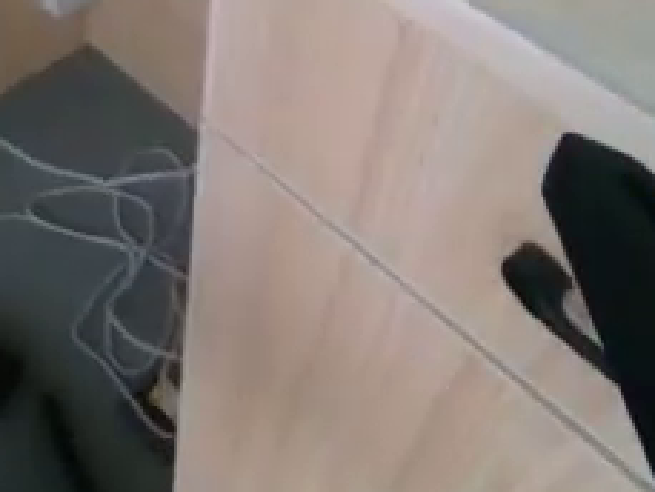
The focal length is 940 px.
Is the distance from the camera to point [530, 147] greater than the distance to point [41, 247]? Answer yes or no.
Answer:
no
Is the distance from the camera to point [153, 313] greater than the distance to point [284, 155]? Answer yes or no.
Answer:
yes
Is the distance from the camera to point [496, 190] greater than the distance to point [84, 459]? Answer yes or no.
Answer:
no
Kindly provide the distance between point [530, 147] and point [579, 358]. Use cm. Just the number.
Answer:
8.7
